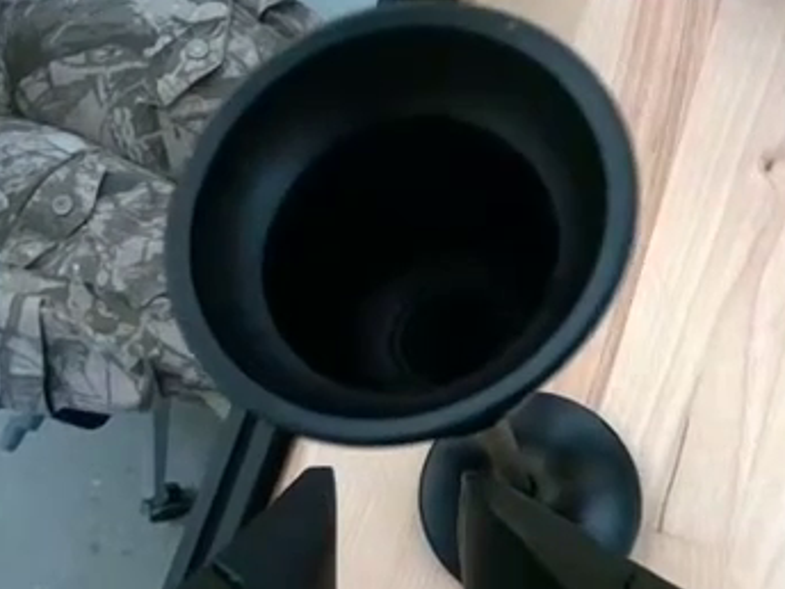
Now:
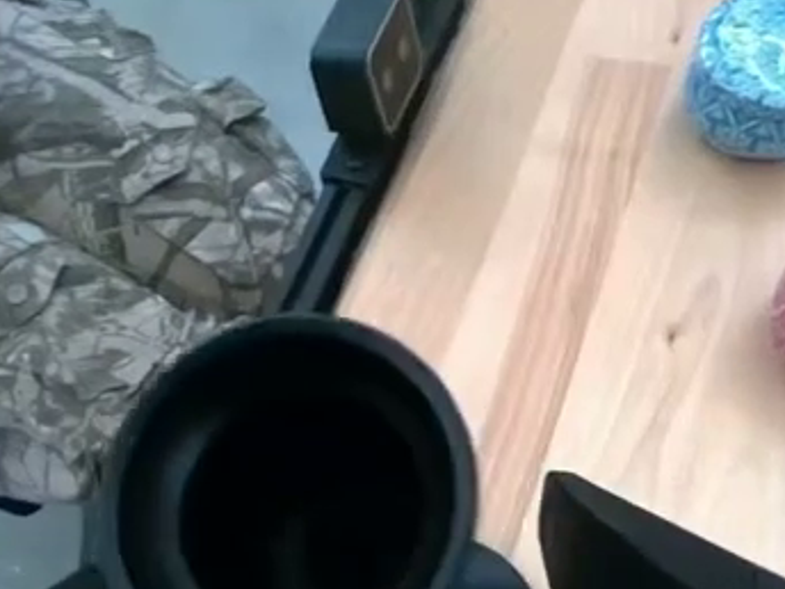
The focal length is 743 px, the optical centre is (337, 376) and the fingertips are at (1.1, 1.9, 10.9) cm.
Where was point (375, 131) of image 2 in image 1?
out of view
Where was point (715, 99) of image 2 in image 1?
out of view
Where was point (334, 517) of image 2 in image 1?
[435, 293]
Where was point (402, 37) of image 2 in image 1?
out of view
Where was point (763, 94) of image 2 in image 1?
out of view
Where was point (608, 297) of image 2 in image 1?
[695, 126]
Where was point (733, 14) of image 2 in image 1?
out of view
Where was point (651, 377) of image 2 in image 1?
[747, 210]
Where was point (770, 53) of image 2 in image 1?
out of view
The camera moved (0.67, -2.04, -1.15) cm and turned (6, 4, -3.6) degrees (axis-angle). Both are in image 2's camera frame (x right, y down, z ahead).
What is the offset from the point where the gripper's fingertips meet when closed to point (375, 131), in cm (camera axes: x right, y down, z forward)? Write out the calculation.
Match in image 1: out of view, so can't triangulate
Depth ≈ 30.8 cm
Right of the camera = (x - centre x) × depth / focal length = (375 - 337) × 30.8 / 743 = 1.6 cm
Down from the camera = (y - centre y) × depth / focal length = (131 - 376) × 30.8 / 743 = -10.2 cm
Offset = (right, down, depth) - fingertips = (1.6, -10.2, 30.8) - (1.1, 1.9, 10.9) = (0.5, -12.1, 19.9) cm
Between the fingers? no
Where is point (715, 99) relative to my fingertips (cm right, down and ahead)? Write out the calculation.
Match in image 1: out of view, so can't triangulate
Depth ≈ 27.3 cm
Right of the camera ≈ 14.0 cm
Down from the camera ≈ -10.3 cm
Offset = (right, down, depth) - fingertips = (14.0, -10.3, 27.3) - (1.1, 1.9, 10.9) = (12.9, -12.2, 16.4) cm
Between the fingers? no
